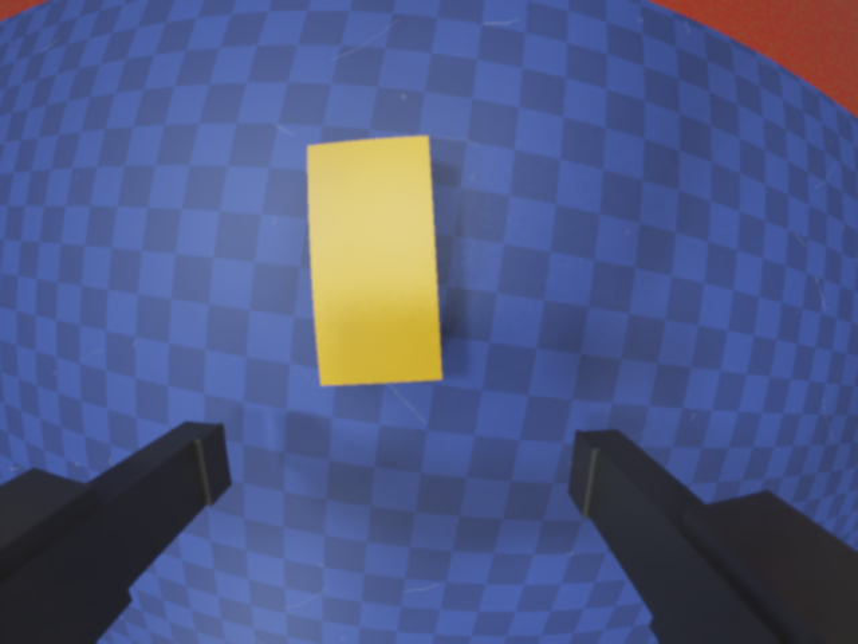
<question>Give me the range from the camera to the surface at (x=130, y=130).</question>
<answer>146mm</answer>
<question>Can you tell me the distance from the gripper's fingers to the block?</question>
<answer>61mm</answer>
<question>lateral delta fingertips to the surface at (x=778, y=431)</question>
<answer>194mm to the right</answer>
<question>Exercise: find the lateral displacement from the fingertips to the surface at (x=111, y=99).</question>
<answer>140mm to the left</answer>
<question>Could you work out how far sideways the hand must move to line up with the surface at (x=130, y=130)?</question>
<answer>124mm to the left</answer>
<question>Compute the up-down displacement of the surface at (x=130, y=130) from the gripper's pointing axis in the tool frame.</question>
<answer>125mm up</answer>
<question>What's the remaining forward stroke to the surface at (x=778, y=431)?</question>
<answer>46mm</answer>
